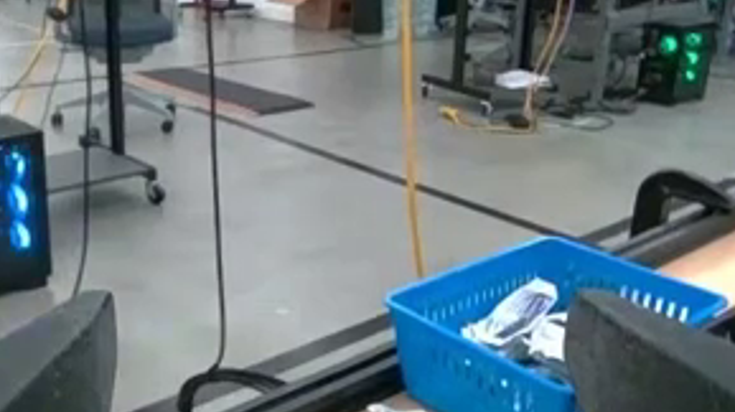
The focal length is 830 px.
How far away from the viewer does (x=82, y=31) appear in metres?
2.737

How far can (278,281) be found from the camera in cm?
237.4

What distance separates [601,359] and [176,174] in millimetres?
3234

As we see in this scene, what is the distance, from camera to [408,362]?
0.424 metres

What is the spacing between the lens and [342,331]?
2.132 m

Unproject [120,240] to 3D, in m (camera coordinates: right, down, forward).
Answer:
(-0.799, 0.111, 2.583)

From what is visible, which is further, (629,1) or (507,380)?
(629,1)

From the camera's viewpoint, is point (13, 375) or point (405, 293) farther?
point (405, 293)

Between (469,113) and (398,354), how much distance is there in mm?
3687

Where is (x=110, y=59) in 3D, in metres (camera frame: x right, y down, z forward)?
(-0.892, -0.505, 2.744)

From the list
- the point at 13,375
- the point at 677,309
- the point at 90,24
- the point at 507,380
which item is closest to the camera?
the point at 13,375

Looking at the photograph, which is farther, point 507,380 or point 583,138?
point 583,138

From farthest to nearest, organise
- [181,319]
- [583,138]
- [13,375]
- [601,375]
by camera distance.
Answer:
[583,138], [181,319], [601,375], [13,375]

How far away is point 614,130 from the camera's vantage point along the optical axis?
153.93 inches

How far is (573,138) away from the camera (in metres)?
3.791

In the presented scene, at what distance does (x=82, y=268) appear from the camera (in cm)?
238.3

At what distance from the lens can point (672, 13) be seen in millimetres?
4310

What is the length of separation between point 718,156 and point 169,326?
252.4 centimetres

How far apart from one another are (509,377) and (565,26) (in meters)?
3.874

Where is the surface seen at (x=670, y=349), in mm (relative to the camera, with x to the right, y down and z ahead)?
(31, 15, 90)

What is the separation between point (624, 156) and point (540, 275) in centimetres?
319.0

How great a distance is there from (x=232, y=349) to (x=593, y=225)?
1.350 metres

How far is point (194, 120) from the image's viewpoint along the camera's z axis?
3983 millimetres
